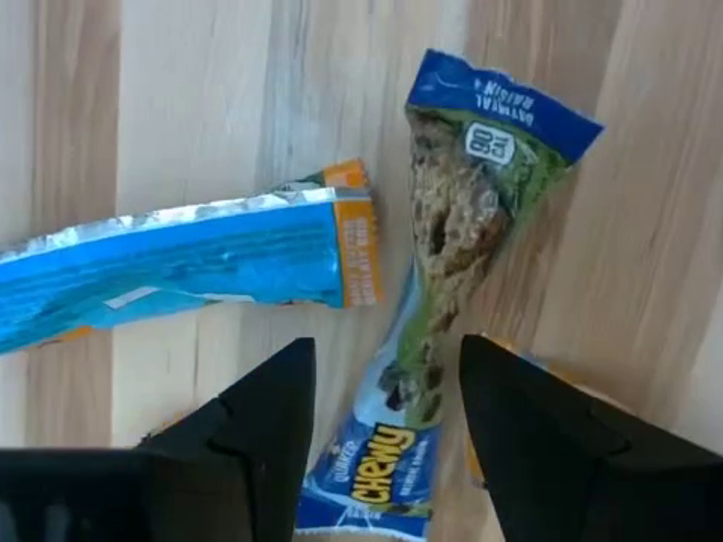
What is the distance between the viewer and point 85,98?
13.9 cm

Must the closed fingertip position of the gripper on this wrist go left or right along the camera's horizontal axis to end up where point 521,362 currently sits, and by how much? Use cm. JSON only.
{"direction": "right", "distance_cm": 2.3}

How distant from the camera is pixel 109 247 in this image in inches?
4.67

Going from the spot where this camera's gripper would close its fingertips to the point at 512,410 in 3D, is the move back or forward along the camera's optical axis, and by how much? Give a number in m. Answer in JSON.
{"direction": "back", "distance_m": 0.030}

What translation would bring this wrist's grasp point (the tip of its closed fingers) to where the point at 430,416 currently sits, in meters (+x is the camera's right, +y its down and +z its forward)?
(0.010, 0.016, 0.013)

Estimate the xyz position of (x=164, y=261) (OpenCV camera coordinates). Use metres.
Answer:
(-0.049, -0.002, 0.120)

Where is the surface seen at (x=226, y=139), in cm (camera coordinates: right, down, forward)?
(-3.8, -3.7, 13.7)

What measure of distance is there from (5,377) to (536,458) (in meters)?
0.18

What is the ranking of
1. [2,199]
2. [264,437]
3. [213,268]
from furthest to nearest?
[2,199] → [213,268] → [264,437]

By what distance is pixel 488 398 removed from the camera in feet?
0.29

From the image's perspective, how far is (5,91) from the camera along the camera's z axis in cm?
14.2

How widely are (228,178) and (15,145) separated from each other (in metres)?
0.07

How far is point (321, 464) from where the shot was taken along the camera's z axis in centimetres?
13.7

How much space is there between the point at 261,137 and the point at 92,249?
2.09 inches

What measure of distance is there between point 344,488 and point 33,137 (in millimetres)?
139

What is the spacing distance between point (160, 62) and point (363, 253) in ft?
0.26

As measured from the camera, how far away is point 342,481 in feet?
0.44

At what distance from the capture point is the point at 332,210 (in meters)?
0.12

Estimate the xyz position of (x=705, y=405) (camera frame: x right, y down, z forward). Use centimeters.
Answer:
(9.7, 3.8, 13.8)

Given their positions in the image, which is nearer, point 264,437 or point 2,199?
point 264,437

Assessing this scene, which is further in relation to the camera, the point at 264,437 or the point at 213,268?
the point at 213,268

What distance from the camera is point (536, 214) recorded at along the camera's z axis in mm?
132

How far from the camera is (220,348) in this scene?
153 mm

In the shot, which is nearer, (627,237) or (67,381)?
(627,237)

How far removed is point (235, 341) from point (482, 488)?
0.296 feet

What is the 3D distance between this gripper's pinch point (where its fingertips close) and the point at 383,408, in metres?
0.02

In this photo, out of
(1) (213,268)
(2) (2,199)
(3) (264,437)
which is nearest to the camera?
(3) (264,437)
